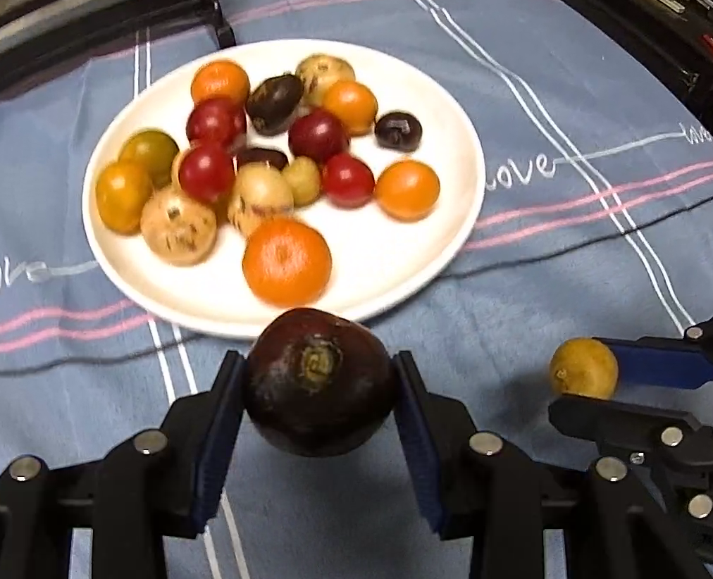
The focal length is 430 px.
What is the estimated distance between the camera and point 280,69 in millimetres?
314

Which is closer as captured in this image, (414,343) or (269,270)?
(269,270)

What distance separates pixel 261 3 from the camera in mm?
399

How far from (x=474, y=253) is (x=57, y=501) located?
240 millimetres

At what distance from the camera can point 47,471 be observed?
63mm

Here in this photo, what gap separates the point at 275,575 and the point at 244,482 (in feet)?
0.162

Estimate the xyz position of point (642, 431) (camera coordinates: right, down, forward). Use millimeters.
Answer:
(90, 46, 108)

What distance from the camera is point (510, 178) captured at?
0.286 m

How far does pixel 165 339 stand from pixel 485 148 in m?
0.253

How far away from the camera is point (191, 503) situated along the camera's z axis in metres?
0.068

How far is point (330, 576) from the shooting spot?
6.65 inches

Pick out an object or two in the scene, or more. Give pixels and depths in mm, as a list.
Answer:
- dark plum (318, 382): 107 mm

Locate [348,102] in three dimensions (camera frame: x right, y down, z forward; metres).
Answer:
(-0.004, -0.125, 0.271)

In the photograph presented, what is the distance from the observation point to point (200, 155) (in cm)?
20.8

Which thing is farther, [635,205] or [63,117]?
[63,117]

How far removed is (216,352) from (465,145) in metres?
0.198

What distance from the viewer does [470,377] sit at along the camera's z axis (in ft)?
0.726

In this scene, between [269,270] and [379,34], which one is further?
[379,34]
